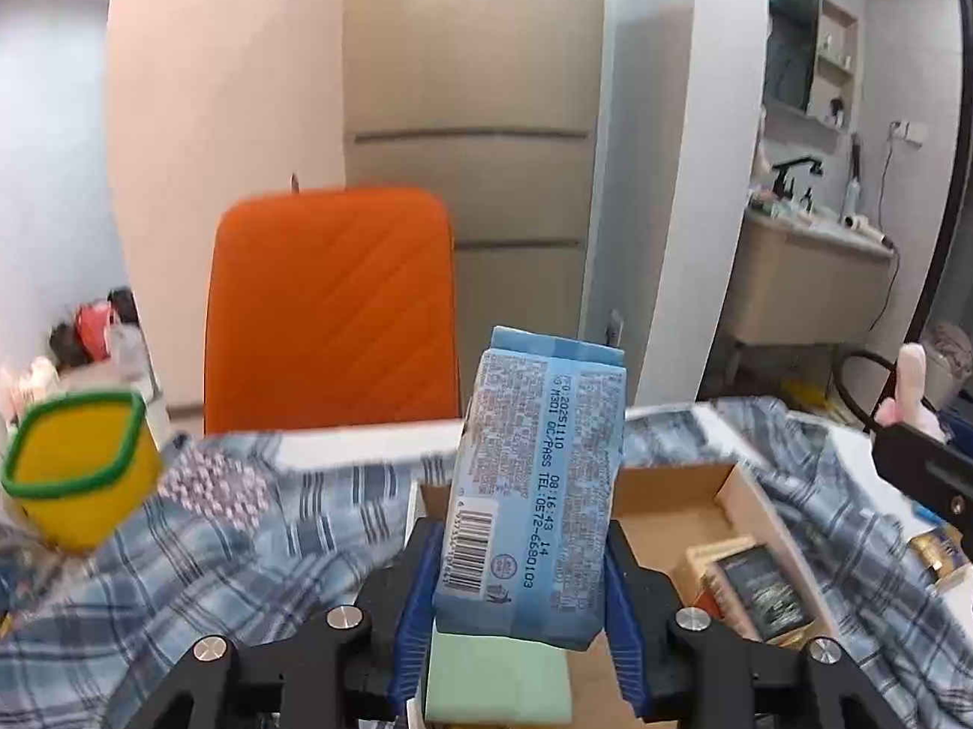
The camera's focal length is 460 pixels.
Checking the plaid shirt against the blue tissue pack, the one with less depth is the blue tissue pack.
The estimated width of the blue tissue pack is 36 millimeters.
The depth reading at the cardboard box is 334 millimeters.
